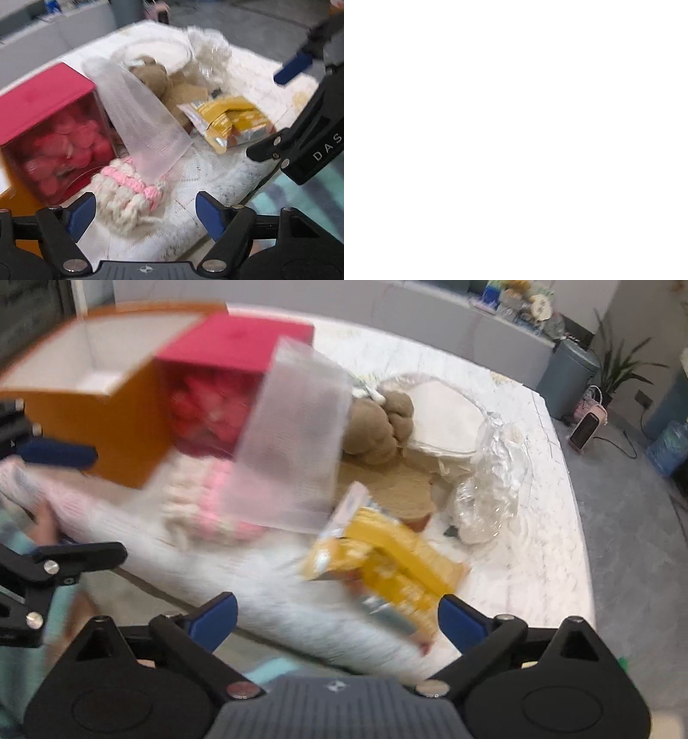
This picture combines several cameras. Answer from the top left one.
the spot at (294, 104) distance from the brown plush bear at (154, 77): 24.8 cm
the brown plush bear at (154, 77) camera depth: 30.4 cm
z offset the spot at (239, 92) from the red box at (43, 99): 16.6 cm
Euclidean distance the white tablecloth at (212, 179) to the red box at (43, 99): 22.0 cm
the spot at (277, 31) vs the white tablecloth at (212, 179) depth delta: 128.3 cm
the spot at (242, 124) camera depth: 29.6 cm
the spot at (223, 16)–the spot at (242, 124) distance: 186.8 cm
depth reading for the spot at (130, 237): 24.0 cm
